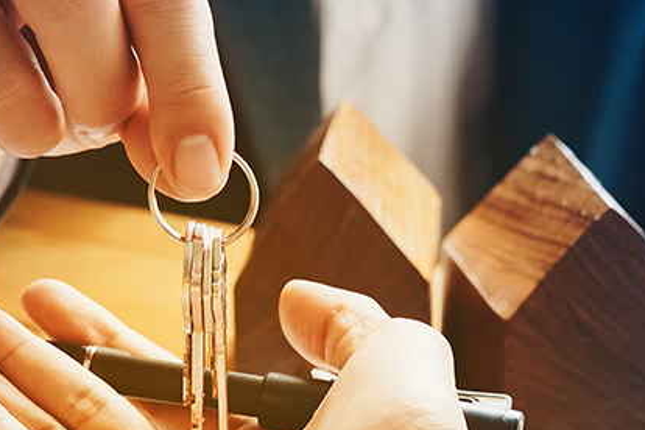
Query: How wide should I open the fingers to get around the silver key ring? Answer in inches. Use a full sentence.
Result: The real-world width of the silver key ring is close to 1.2 inches.
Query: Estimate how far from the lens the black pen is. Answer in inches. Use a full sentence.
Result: The z-distance from the camera to the black pen is 20.0 inches.
